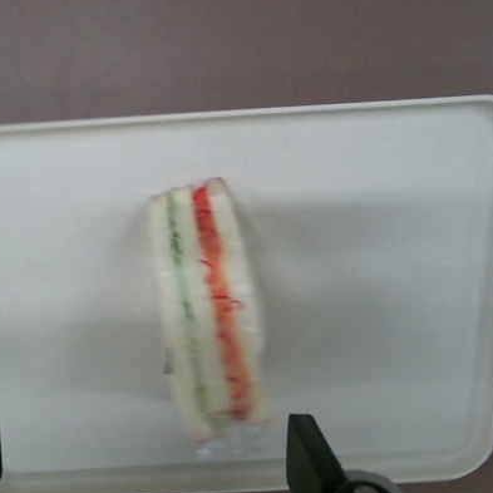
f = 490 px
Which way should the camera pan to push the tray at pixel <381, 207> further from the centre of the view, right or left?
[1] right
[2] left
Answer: [2] left
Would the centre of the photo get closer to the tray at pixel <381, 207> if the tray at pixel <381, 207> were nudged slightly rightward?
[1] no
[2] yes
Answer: [1] no
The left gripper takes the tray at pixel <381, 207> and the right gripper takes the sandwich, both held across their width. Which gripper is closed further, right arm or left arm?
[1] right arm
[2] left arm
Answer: [1] right arm
